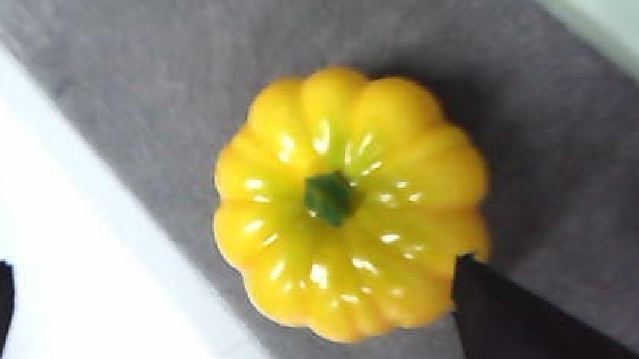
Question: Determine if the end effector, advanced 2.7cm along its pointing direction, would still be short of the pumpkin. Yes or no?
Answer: Yes

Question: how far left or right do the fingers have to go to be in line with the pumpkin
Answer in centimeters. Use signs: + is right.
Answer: 3.1

